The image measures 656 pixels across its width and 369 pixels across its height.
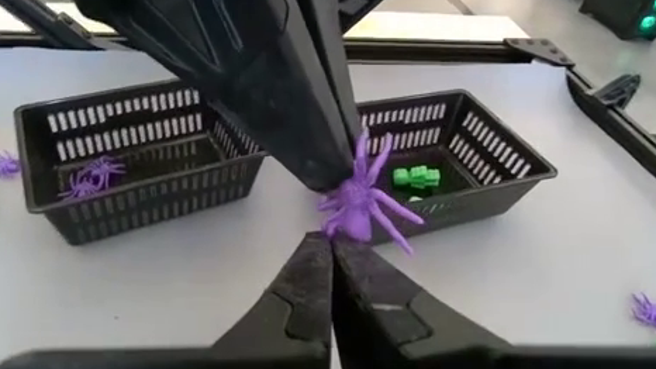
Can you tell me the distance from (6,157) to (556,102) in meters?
0.53

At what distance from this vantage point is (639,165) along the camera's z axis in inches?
17.58

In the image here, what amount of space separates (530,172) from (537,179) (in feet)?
0.08

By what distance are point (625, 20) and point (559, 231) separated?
3.14 m

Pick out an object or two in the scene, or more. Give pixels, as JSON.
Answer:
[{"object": "small purple spider", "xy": [363, 199]}]

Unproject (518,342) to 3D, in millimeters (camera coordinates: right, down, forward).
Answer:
(115, 96, 290)

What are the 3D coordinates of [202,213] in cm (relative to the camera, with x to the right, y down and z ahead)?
(-9.2, 2.1, 32.4)

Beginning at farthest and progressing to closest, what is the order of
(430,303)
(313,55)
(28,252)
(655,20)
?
1. (655,20)
2. (28,252)
3. (313,55)
4. (430,303)

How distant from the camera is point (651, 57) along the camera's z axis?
276.9 centimetres

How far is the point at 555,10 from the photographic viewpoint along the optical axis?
3130mm

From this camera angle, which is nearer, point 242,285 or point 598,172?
point 242,285

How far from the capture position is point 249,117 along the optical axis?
0.12 m

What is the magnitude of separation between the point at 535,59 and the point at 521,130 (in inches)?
5.62

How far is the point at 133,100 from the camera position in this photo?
34.2 cm

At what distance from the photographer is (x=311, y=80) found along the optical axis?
0.11 m

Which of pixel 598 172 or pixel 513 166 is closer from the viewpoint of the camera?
pixel 513 166

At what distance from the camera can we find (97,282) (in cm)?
27.0

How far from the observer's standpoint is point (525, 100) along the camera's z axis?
1.656ft
